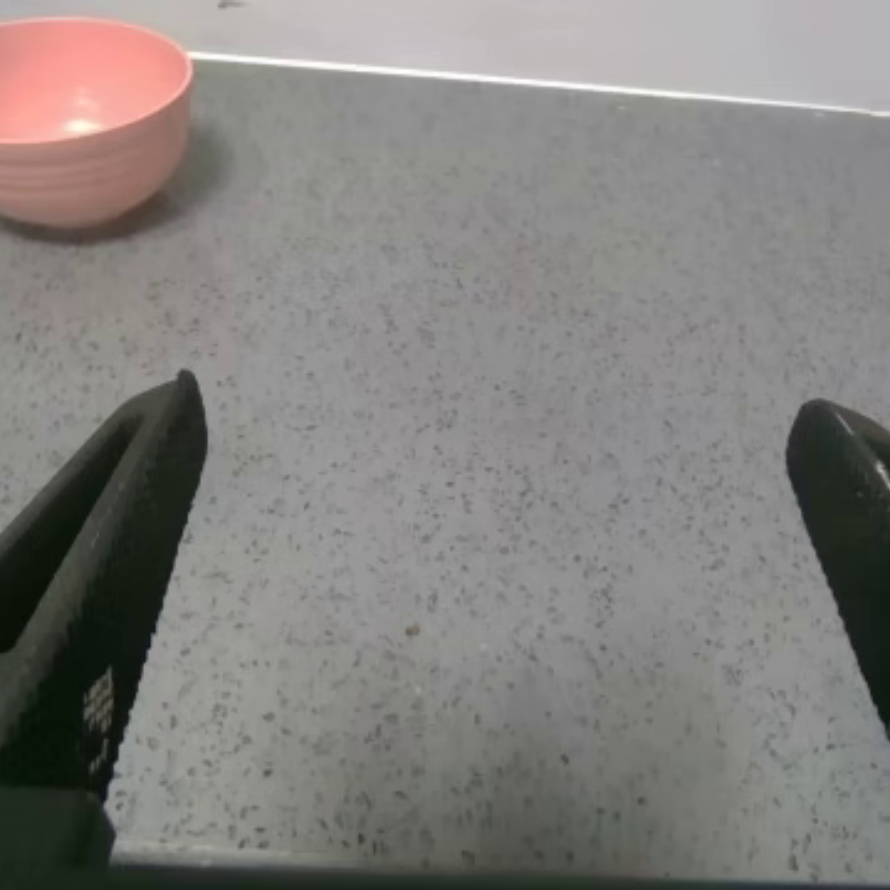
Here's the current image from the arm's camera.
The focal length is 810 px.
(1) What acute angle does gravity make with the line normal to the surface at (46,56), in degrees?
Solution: roughly 66°
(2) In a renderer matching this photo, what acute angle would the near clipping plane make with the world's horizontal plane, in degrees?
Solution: roughly 43°
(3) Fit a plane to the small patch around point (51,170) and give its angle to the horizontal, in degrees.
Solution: roughly 78°
